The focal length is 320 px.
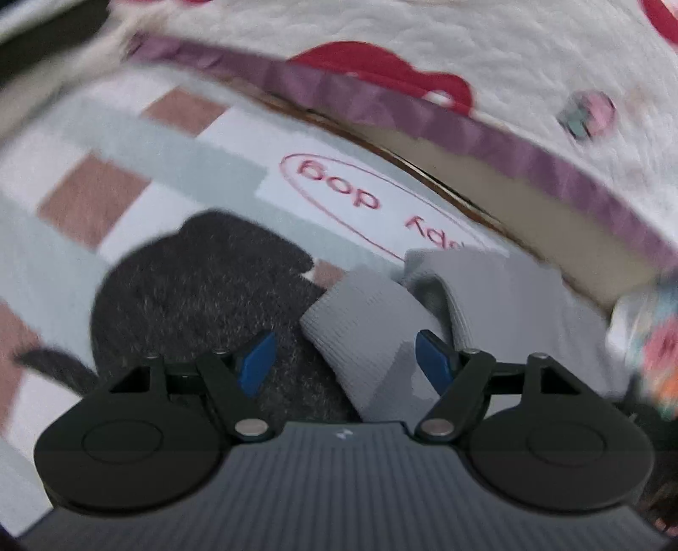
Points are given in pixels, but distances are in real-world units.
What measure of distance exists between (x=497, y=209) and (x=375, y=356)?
0.275m

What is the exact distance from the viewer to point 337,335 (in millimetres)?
175

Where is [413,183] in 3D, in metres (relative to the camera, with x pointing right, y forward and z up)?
(0.078, 0.341, 0.096)

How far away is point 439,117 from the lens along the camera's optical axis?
0.286m

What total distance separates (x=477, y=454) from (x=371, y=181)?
288 mm

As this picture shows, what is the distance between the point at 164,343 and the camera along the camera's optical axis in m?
0.150

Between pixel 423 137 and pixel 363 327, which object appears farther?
pixel 423 137

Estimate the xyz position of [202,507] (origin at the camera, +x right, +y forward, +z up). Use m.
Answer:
(-0.023, 0.037, -0.039)

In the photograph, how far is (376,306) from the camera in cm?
18.6

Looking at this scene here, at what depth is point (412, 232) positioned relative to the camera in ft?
0.957

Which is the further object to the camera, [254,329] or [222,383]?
[254,329]

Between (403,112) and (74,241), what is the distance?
1.019ft

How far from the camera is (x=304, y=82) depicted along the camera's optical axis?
0.288m

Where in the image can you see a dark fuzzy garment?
(204, 293)

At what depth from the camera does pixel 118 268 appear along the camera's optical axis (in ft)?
0.519

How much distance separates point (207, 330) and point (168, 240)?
2.68 inches

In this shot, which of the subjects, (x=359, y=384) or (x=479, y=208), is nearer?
(x=359, y=384)

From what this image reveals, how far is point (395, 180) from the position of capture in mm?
329
